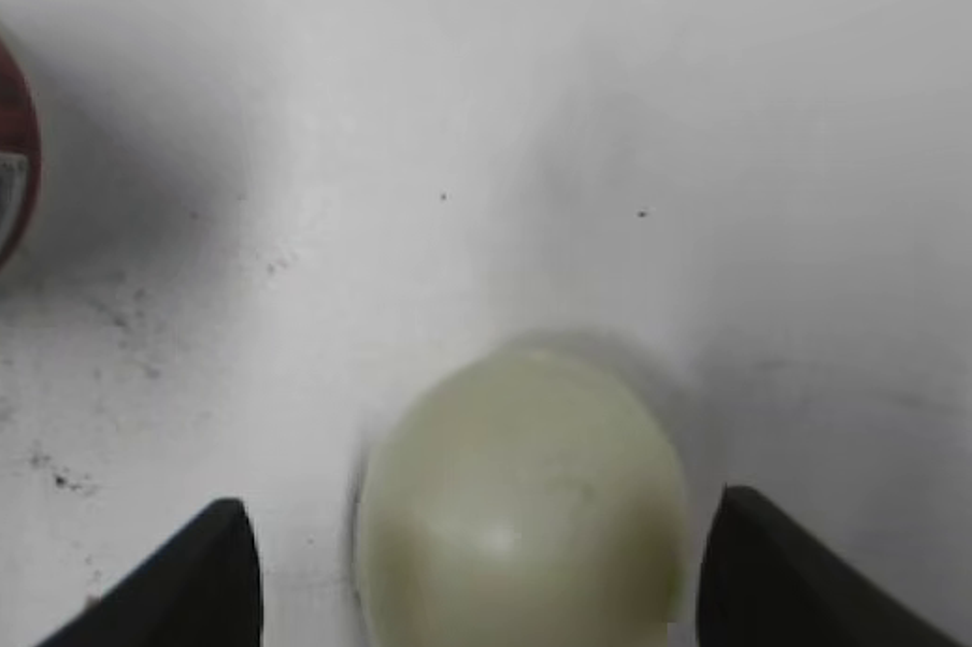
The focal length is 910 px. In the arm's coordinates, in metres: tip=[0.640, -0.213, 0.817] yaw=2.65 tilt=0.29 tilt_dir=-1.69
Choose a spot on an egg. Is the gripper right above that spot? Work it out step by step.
Egg: pixel (520, 545)
Spot straight below the gripper: (483, 571)
Offset right in the image ≈ 0.004 m
Offset up in the image ≈ 0.005 m
Image right, in the arm's axes = (cos(yaw), sin(yaw)) = (cos(2.65), sin(2.65)) = (-0.882, 0.472)
Image up, in the arm's axes = (-sin(yaw), cos(yaw)) = (-0.472, -0.882)
Move = offset right * image right + offset up * image up = 0.004 * (-0.882, 0.472) + 0.005 * (-0.472, -0.882) = (-0.006, -0.003) m
Target = tip + move = (0.640, -0.213) + (-0.006, -0.003) = (0.634, -0.216) m
Distance to move = sqrt((-0.006)^2 + (-0.003)^2) = 0.007 m
Lined up (within 0.02 m)? 0.007 < 0.02, so yes
